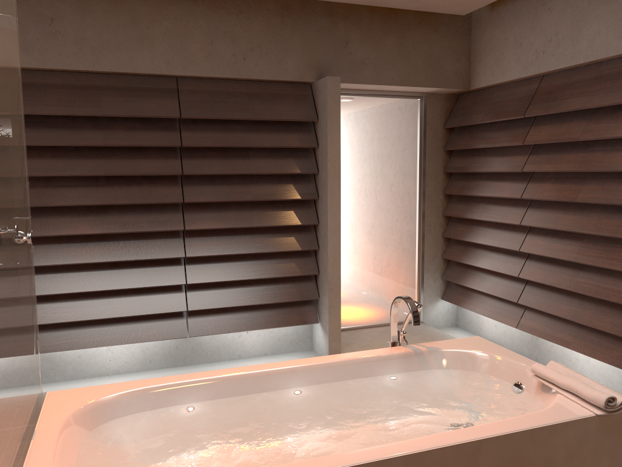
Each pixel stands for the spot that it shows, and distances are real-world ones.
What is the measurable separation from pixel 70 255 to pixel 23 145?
1.70 metres

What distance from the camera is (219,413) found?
209 cm

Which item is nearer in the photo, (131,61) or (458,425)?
(458,425)

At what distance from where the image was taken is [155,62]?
141 inches

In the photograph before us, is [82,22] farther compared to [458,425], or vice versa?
[82,22]

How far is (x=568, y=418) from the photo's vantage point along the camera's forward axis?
1.83 m

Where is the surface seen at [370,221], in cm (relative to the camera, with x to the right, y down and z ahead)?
(50, -10, 456)

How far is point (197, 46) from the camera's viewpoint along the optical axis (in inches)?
144

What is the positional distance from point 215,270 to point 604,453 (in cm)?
264

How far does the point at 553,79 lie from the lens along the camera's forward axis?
3.65m

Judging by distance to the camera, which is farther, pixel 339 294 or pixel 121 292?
pixel 339 294

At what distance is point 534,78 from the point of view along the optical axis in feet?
12.6

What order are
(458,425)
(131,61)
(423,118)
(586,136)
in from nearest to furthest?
(458,425) < (586,136) < (131,61) < (423,118)

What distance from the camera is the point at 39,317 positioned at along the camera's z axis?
3.46 m

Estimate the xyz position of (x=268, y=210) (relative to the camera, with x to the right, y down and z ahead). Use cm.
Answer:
(-31, -17, 394)

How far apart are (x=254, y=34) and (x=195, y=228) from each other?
1420mm

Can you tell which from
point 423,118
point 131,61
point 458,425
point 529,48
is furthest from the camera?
point 423,118

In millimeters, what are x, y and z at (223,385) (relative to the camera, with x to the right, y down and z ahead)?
(-364, 632, 2236)

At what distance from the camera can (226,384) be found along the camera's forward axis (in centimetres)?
224

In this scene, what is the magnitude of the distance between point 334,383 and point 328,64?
99.0 inches

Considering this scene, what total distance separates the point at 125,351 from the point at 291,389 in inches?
77.0

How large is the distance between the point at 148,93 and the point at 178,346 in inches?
70.7

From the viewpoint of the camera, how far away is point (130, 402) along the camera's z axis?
2091 mm
